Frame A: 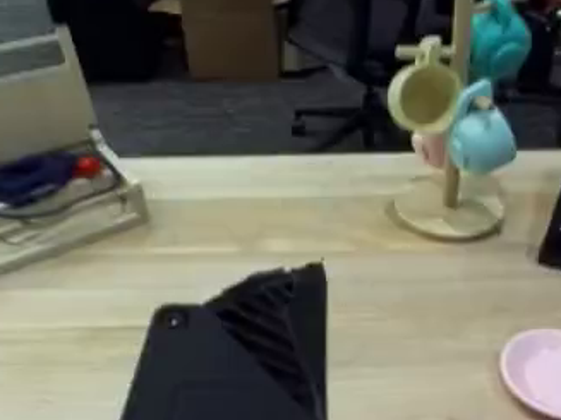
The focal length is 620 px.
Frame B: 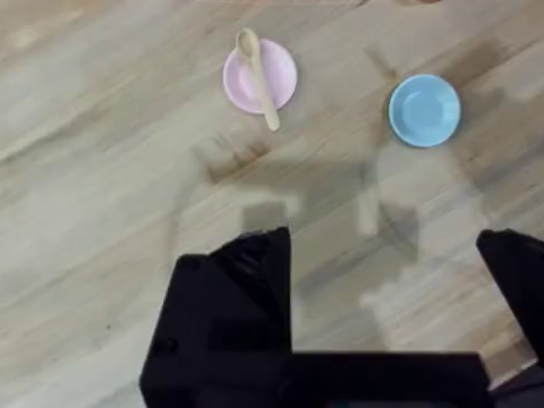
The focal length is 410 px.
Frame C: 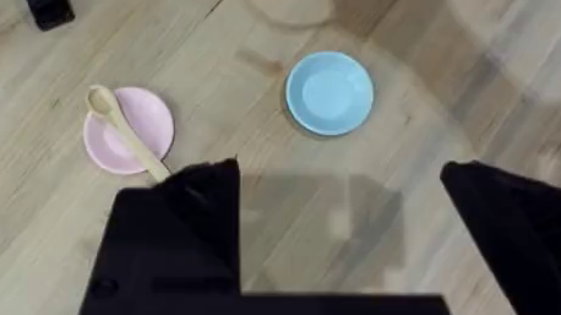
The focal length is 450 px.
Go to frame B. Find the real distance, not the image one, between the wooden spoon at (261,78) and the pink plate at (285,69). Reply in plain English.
The Euclidean distance from the wooden spoon at (261,78) to the pink plate at (285,69) measures 0.028 m.
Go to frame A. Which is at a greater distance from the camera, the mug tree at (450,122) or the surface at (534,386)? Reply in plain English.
Measured from the camera, the farther of the mug tree at (450,122) and the surface at (534,386) is the mug tree at (450,122).
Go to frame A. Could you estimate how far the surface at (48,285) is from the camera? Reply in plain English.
The depth of the surface at (48,285) is 0.529 m.
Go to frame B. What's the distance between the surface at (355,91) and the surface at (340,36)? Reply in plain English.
Taking depth into account, the surface at (355,91) and the surface at (340,36) are 0.062 m apart.
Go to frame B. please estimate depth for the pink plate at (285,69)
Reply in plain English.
The distance between the lens and the pink plate at (285,69) is 0.449 m.
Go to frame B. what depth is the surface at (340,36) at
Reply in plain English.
The surface at (340,36) sits 0.457 m from the camera.
